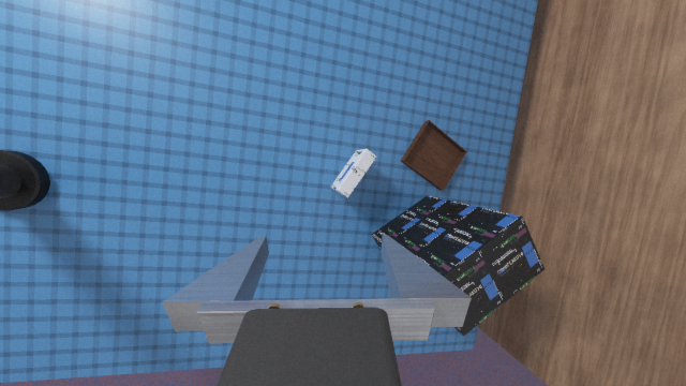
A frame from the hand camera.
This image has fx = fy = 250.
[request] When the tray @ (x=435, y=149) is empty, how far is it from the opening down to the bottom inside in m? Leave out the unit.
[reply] 0.014
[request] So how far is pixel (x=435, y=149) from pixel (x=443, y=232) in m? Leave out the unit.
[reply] 0.222
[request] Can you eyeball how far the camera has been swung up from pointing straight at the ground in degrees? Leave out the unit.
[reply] 15
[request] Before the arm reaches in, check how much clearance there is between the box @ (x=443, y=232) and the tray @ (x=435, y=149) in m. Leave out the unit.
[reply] 0.027
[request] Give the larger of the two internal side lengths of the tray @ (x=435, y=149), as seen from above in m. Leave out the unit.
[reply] 0.115
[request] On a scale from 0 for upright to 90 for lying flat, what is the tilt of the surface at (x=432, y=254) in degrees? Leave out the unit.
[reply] 0
